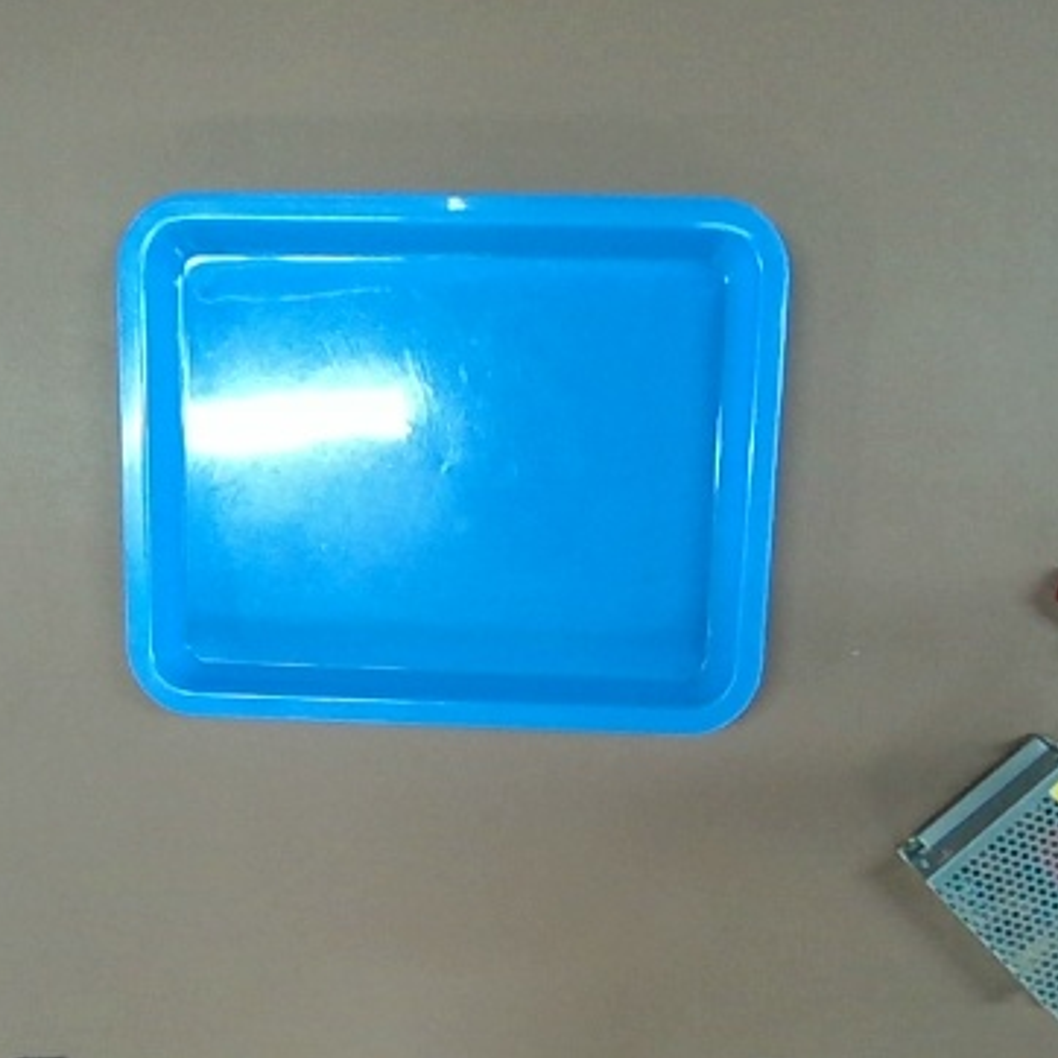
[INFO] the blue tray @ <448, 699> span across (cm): 33.4
